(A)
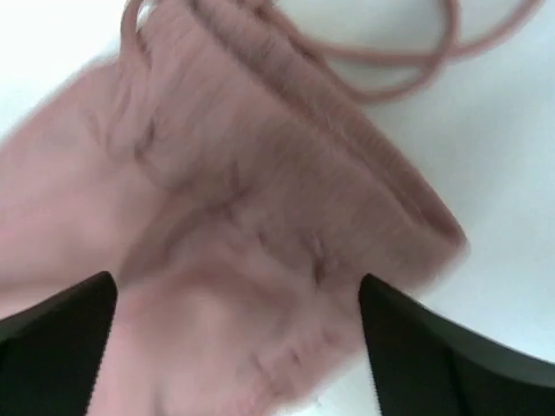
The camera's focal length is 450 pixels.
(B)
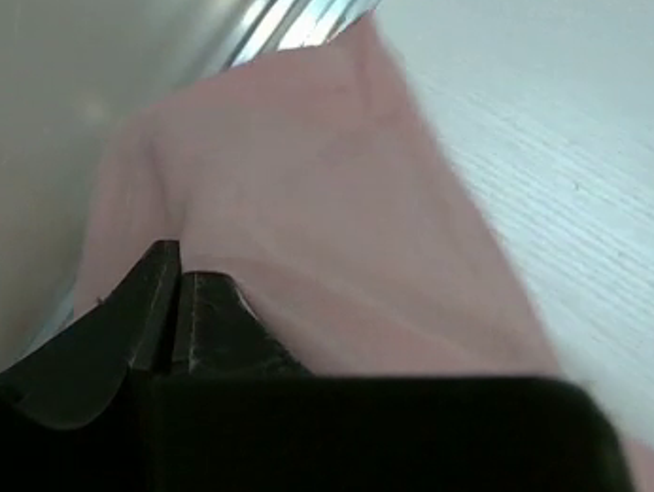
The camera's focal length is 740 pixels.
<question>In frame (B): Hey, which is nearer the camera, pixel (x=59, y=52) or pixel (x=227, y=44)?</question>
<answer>pixel (x=59, y=52)</answer>
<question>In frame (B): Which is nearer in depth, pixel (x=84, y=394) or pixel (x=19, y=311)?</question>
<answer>pixel (x=84, y=394)</answer>
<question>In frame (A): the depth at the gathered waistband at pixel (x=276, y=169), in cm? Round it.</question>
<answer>approximately 18 cm</answer>
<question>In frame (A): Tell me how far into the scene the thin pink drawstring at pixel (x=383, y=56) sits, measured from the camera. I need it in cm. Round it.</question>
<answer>approximately 19 cm</answer>
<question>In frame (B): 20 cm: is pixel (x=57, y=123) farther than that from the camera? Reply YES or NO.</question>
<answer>YES</answer>
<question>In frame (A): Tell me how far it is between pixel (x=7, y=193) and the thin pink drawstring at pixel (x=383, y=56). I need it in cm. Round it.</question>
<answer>approximately 17 cm</answer>
